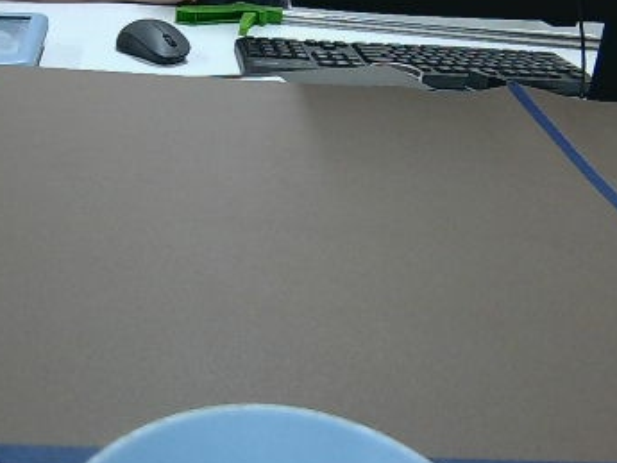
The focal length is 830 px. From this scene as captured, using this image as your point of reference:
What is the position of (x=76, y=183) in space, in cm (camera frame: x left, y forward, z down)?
(12.2, 42.3, -2.5)

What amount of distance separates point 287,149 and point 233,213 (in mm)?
97

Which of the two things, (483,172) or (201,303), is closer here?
(201,303)

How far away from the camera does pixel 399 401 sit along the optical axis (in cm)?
29.9

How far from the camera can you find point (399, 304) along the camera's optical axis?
356mm

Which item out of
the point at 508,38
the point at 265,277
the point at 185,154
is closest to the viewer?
the point at 265,277

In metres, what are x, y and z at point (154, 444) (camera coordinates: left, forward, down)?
(0.035, 0.186, 0.048)

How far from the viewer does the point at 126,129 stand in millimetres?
496

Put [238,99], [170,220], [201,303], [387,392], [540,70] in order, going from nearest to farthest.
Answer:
1. [387,392]
2. [201,303]
3. [170,220]
4. [238,99]
5. [540,70]

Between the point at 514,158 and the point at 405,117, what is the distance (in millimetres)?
86

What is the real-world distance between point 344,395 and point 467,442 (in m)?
0.043

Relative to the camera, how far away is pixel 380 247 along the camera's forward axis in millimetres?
399

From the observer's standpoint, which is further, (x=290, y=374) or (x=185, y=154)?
(x=185, y=154)

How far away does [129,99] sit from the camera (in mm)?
546

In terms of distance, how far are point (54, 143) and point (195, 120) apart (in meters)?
0.097

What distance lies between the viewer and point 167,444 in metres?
0.188

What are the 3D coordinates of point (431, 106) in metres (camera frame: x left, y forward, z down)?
(-0.088, 0.597, -0.090)

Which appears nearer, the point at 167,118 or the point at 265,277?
the point at 265,277

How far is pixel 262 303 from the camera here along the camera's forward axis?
34.4 cm

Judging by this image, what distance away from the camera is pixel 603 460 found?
286 millimetres

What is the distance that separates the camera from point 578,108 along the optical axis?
62.5cm

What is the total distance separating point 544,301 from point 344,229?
0.098 m

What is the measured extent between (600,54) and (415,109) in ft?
0.741
